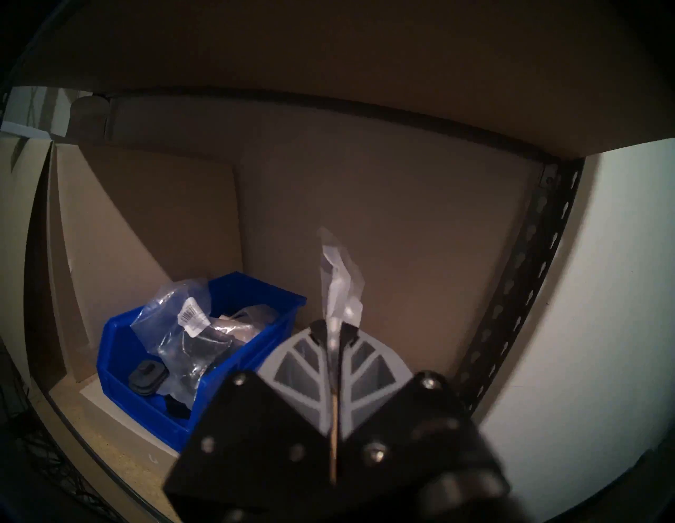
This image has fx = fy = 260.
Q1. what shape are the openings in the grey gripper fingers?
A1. they're roughly triangular or slanted four-sided gaps between the ribs.

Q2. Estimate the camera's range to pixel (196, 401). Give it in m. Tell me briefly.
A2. Roughly 0.150 meters from the viewpoint.

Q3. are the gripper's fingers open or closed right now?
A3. they're closed together, pinching a clear plastic bag.

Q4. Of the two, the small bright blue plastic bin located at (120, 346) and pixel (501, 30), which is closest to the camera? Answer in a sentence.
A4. Pretty sure it's pixel (501, 30).

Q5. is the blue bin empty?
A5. no, it has things in it

